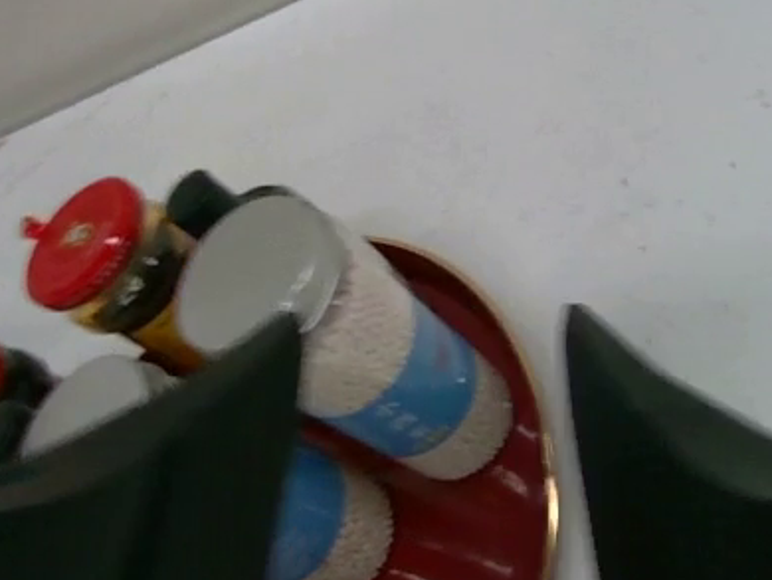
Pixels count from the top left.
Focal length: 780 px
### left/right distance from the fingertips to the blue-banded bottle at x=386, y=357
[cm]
2.0 centimeters left

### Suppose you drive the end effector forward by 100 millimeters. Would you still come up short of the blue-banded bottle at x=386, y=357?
no

